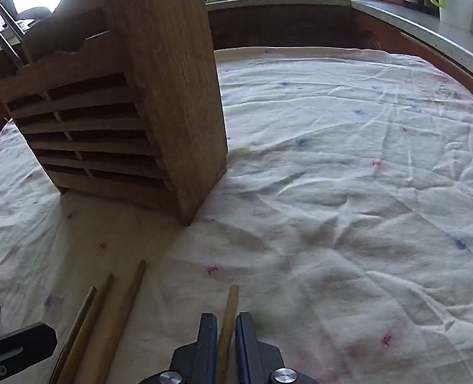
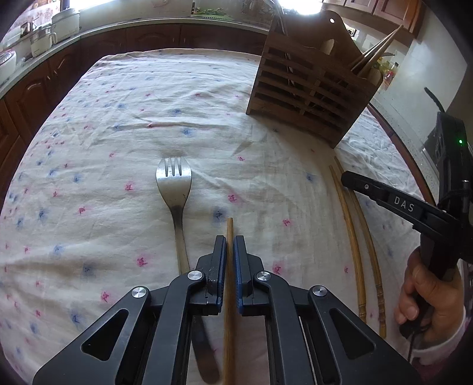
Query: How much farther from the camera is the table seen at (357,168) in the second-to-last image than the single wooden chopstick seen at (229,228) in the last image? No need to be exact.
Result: 54 millimeters
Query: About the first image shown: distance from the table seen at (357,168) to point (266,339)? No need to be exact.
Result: about 131 millimeters
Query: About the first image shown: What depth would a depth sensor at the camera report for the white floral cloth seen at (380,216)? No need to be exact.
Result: about 154 millimeters
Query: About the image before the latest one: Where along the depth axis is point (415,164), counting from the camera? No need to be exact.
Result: about 186 millimeters
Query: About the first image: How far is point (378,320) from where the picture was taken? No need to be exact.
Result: about 110 millimeters
